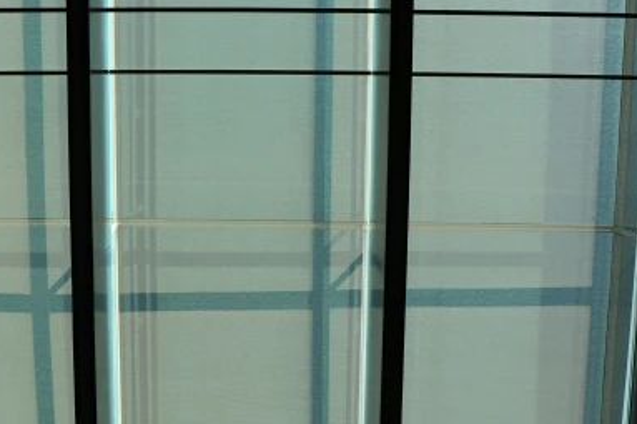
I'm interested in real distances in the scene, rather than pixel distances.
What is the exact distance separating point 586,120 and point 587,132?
98 millimetres

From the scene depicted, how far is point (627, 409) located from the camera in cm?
951

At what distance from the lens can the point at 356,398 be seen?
9437 millimetres

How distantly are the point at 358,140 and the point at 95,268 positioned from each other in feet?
7.92

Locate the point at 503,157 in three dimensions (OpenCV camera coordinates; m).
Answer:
(1.53, -0.45, 9.26)

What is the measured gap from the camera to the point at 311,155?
9.20m

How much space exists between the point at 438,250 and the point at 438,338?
30.3 inches

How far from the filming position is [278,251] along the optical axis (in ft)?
30.3

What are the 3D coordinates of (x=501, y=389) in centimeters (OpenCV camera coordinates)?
(158, 155, 950)

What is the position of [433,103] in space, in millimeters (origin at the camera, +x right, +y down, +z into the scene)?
(942, -887, 9178)

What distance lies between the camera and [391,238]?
8.49 meters

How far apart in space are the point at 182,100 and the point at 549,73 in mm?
3033

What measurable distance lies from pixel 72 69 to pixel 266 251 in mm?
2238

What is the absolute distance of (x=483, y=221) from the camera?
9.32 metres

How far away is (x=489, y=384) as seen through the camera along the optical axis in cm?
949

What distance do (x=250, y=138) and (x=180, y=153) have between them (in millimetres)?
597

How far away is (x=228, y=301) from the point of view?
30.4 feet

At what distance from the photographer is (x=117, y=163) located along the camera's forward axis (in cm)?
913
